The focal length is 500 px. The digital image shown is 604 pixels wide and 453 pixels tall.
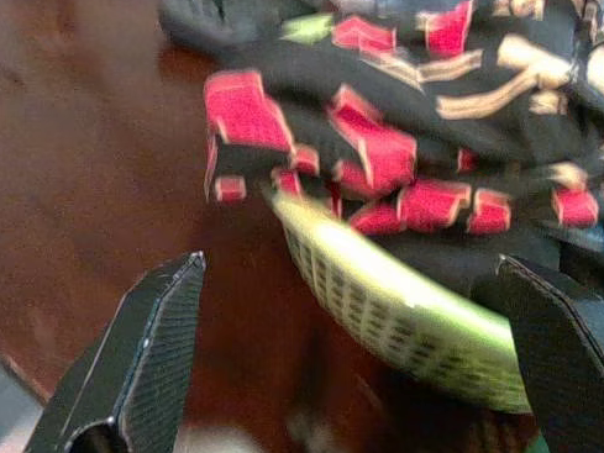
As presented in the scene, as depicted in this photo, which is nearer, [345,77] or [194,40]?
[345,77]

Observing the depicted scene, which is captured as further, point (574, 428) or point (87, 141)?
point (87, 141)

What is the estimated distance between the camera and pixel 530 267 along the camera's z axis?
0.102m

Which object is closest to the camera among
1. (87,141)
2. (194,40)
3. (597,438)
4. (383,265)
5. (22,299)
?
(597,438)

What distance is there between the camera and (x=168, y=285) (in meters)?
0.091

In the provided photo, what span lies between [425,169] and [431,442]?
109 mm

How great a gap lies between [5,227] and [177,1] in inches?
11.47

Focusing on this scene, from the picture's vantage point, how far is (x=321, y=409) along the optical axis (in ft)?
0.656

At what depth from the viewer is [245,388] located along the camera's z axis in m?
0.200

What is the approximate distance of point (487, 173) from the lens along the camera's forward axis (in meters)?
0.174

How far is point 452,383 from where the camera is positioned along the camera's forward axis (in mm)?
198

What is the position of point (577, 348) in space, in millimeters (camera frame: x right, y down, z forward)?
(44, 19, 79)

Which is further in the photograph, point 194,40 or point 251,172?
point 194,40

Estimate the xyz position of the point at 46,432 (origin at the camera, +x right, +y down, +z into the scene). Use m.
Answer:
(-0.033, 0.027, 0.066)

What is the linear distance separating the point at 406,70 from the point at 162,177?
0.520 ft

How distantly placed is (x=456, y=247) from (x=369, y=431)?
81mm

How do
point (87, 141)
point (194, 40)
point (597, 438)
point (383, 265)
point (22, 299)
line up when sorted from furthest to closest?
point (194, 40) → point (87, 141) → point (22, 299) → point (383, 265) → point (597, 438)

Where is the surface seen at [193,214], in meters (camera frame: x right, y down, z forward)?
(-0.058, -0.007, 0.270)

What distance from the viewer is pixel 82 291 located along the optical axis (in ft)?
0.729

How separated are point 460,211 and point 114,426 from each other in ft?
0.455

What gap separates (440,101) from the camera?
0.585ft

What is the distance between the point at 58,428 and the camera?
0.066 m

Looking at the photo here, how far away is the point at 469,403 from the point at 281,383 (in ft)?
0.267
